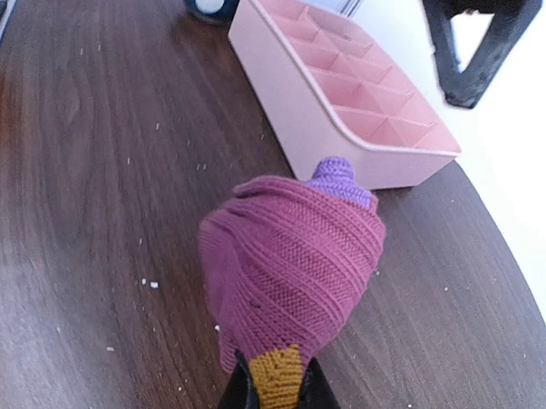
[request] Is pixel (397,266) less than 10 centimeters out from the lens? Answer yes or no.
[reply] no
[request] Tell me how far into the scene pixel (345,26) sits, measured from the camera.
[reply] The depth is 46.5 centimeters.
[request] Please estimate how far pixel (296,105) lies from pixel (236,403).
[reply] I get 25.1 centimeters.
